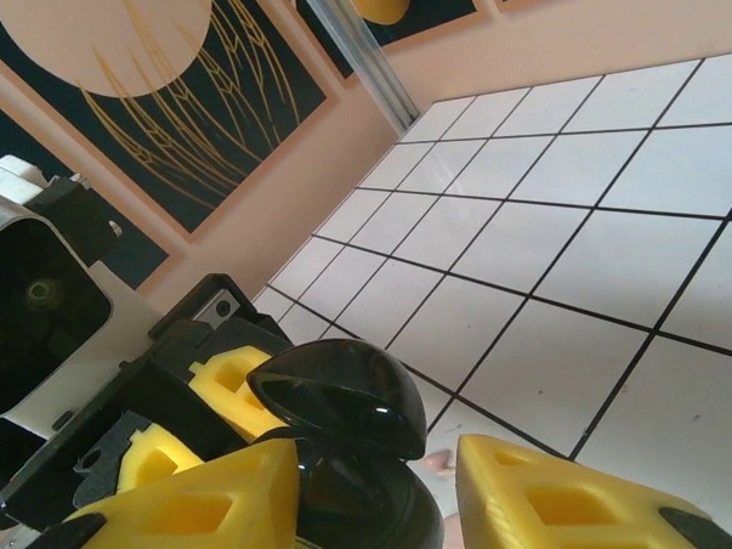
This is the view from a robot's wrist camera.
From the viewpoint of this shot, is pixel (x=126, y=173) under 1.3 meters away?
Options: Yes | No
Yes

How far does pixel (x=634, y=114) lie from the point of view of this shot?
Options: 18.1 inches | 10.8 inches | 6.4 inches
18.1 inches

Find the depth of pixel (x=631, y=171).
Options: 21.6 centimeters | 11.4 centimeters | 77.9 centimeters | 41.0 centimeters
41.0 centimeters

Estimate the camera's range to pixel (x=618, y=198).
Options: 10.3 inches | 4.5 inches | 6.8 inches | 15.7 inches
15.7 inches

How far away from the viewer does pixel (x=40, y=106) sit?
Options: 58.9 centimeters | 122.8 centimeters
58.9 centimeters

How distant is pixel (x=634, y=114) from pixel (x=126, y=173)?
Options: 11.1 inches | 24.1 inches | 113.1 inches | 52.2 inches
24.1 inches

